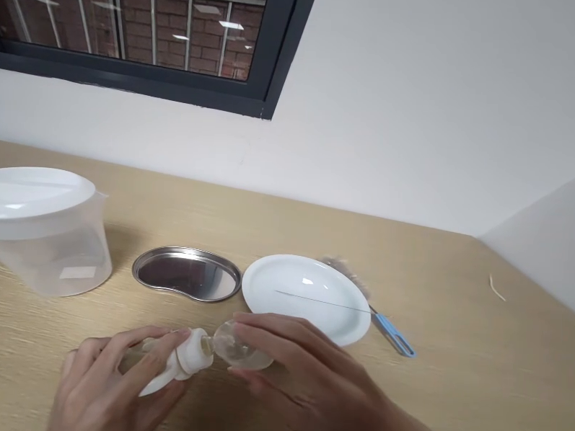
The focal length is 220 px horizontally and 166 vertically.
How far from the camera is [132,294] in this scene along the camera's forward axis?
29.4 cm

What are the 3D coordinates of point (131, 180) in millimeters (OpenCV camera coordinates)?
(-444, -138, 570)

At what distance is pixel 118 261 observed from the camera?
1.150 feet

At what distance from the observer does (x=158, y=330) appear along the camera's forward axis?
18.6 centimetres

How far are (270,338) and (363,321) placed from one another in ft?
0.790

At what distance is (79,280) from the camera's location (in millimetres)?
281

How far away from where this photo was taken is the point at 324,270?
0.409m

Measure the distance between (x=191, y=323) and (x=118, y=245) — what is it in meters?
0.268

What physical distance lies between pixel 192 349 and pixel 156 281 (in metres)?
0.440

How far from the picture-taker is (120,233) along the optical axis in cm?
42.2

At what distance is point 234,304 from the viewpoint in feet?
1.121

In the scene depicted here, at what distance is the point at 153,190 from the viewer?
0.558 metres

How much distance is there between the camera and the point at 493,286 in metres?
0.670

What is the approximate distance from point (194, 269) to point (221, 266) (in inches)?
9.37

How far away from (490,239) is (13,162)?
1.736m

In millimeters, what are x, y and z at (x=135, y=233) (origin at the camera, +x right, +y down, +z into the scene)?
(-337, 50, 432)

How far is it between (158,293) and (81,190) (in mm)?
234

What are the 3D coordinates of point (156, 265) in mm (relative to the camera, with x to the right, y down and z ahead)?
(-338, 174, 512)
